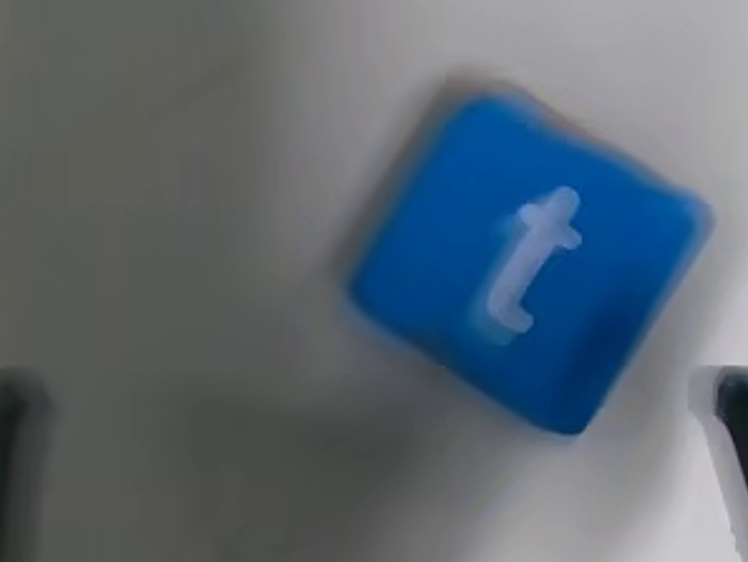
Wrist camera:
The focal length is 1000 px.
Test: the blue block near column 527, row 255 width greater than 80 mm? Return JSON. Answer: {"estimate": false}
